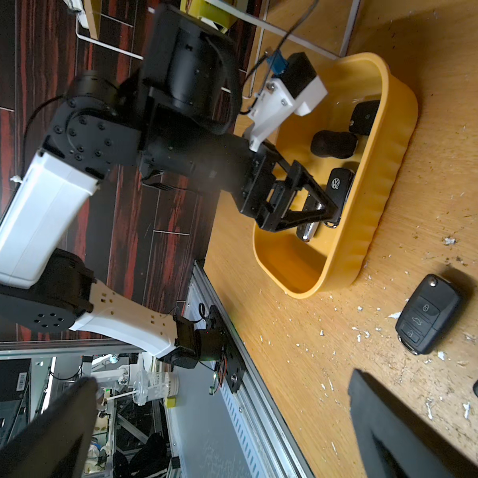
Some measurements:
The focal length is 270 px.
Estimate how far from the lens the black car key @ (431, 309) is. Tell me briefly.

Somewhere near 22.1 centimeters.

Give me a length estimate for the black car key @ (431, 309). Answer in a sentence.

That's around 6.4 centimeters.

